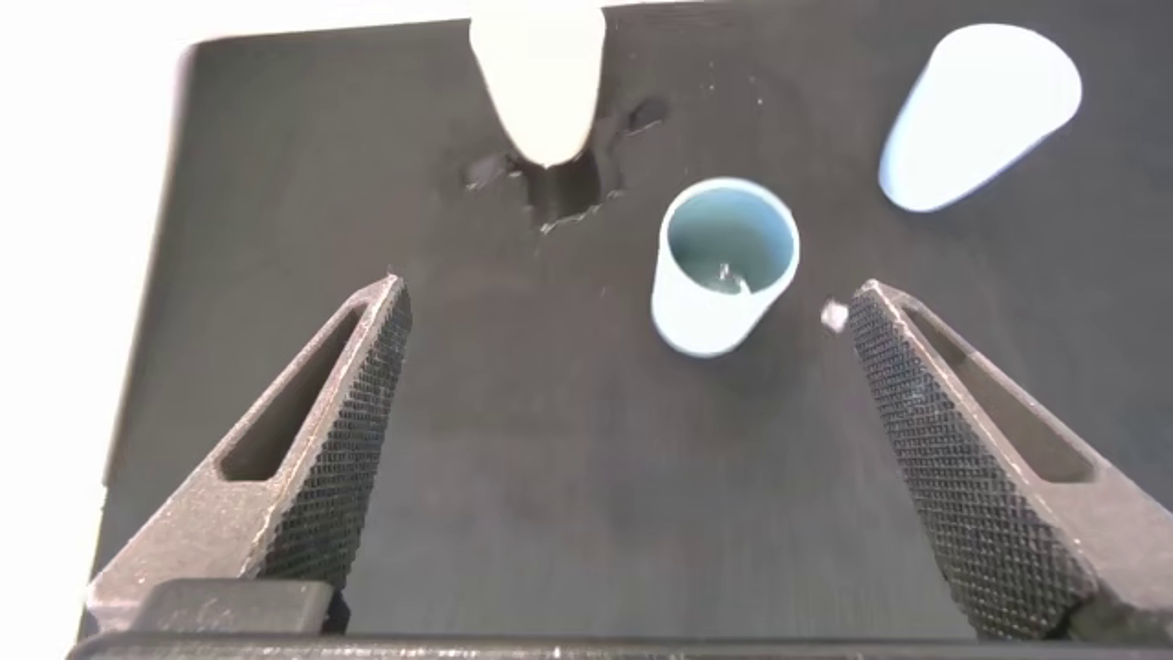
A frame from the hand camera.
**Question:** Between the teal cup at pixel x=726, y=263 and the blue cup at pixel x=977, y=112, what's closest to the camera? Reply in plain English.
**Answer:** Of the teal cup at pixel x=726, y=263 and the blue cup at pixel x=977, y=112, nearest the camera position is the blue cup.

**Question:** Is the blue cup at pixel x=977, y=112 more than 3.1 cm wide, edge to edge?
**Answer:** Yes.

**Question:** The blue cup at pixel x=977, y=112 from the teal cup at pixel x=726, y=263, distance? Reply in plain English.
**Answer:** Going straight from the blue cup at pixel x=977, y=112 to the teal cup at pixel x=726, y=263 covers 16.0 cm.

